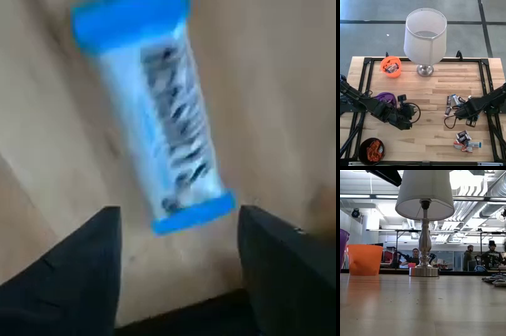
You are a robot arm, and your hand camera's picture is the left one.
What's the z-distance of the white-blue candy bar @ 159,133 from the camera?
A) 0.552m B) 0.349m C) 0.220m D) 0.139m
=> D) 0.139m
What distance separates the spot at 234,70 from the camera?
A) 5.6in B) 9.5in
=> A) 5.6in
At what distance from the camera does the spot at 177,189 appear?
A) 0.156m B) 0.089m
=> A) 0.156m
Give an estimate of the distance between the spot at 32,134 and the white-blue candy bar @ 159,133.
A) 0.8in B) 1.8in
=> B) 1.8in
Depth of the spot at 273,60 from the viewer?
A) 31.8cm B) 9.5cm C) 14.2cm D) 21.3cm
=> C) 14.2cm
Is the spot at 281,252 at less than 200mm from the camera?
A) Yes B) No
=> A) Yes
